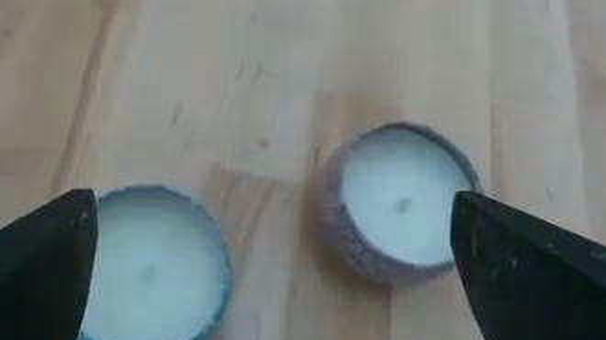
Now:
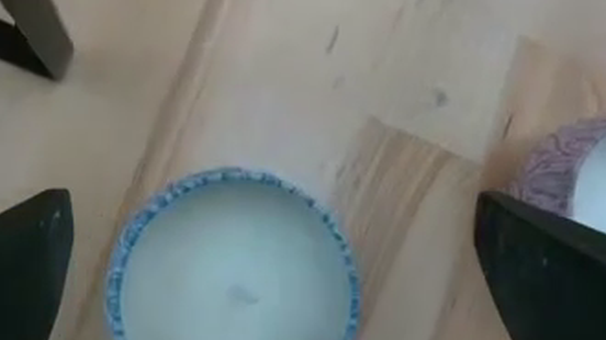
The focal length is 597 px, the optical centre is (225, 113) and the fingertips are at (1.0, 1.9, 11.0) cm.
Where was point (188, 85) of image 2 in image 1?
[71, 163]
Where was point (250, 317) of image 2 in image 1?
[159, 286]
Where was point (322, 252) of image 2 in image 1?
[204, 237]
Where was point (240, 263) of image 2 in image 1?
[147, 250]
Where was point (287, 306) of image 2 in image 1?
[184, 276]
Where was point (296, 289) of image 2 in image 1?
[189, 264]
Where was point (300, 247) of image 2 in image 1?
[187, 234]
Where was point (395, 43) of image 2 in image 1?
[224, 110]
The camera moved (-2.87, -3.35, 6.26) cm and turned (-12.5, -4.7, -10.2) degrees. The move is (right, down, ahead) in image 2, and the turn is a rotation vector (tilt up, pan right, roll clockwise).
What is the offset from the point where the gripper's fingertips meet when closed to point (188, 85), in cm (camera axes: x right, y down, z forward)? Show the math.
In image 1: (71, 163)
Lens distortion: small
Without the rotation = (71, 163) rotated by (12.5, 4.7, 10.2) degrees = (126, 9)
Parallax in y = 9 − 85 = -76 px
Pixels from centre = 9 − 113 = -104 px
Depth = (focal length × move down − pixels from centre × move ahead) / parallax = (597 × (-3.35) − (-104) × 6.26) / (-76) = (-1999.95 − (-651.04)) / (-76) = -1348.91 / (-76) = 17.7 cm
Right of the camera = (x − centre x) × depth / focal length = (188 − 225) × 17.7 / 597 = -1.1 cm
Down from the camera = (y − centre y) × depth / focal length = (85 − 113) × 17.7 / 597 = -0.8 cm
From the fingertips = (right, down, depth) − fingertips = (-1.1, -0.8, 17.7) − (1.0, 1.9, 11.0) = (-2.1, -2.7, 6.7) cm
Between the fingers? no
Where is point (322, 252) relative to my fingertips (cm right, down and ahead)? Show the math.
In image 1: (204, 237)
Lens distortion: small
Without the rotation = (204, 237) rotated by (12.5, 4.7, 10.2) degrees = (243, 104)
Parallax in y = 104 − 252 = -148 px
Pixels from centre = 104 − 113 = -9 px
Depth = (focal length × move down − pixels from centre × move ahead) / parallax = (597 × (-3.35) − (-9) × 6.26) / (-148) = (-1999.95 − (-56.34)) / (-148) = -1943.61 / (-148) = 13.1 cm
Right of the camera = (x − centre x) × depth / focal length = (322 − 225) × 13.1 / 597 = 2.1 cm
Down from the camera = (y − centre y) × depth / focal length = (252 − 113) × 13.1 / 597 = 3.1 cm
From the fingertips = (right, down, depth) − fingertips = (2.1, 3.1, 13.1) − (1.0, 1.9, 11.0) = (1.1, 1.2, 2.1) cm
Between the fingers? no
